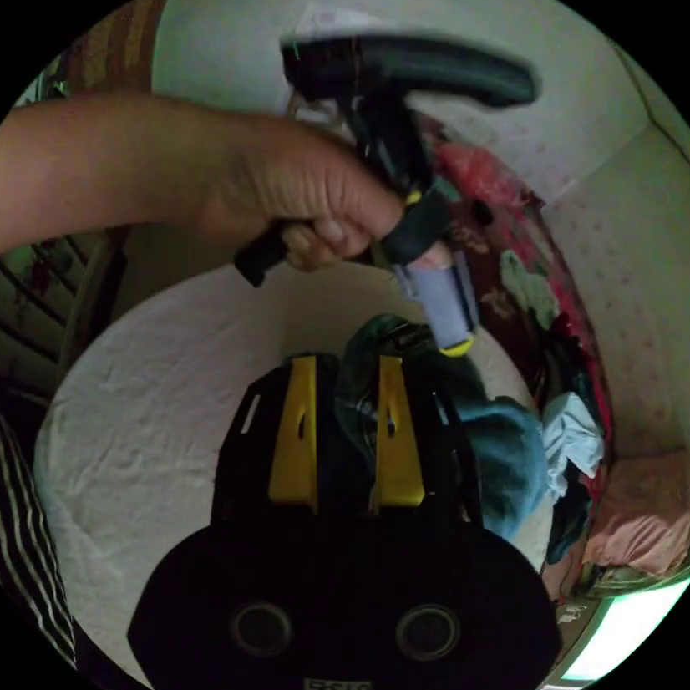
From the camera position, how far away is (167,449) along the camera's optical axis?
0.655 feet

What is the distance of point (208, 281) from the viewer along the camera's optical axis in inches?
11.09

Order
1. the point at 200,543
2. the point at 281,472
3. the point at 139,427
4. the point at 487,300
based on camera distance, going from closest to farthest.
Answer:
1. the point at 200,543
2. the point at 281,472
3. the point at 139,427
4. the point at 487,300

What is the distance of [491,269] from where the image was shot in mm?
698

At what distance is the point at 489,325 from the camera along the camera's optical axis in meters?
0.58

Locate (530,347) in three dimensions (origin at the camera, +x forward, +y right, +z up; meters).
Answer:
(0.636, 0.621, 0.001)

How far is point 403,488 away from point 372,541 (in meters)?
0.02

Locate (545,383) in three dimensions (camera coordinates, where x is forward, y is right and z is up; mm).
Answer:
(522, 580, -100)

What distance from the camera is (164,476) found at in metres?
0.19

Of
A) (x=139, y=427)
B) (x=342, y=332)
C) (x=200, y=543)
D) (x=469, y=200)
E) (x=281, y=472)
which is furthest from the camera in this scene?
(x=469, y=200)

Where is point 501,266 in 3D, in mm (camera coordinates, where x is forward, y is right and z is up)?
(725, 574, 296)

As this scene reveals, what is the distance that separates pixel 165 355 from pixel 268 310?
144 millimetres

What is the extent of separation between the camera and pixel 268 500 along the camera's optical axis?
55mm

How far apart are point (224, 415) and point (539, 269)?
1.59 metres

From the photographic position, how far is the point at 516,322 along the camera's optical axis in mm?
649

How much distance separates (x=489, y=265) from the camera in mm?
705

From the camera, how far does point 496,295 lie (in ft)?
2.13

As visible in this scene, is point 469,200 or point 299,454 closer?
point 299,454

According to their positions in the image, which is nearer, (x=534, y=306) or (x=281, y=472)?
(x=281, y=472)

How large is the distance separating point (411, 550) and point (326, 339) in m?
0.28

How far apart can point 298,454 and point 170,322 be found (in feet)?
0.92

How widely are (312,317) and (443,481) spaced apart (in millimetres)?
282
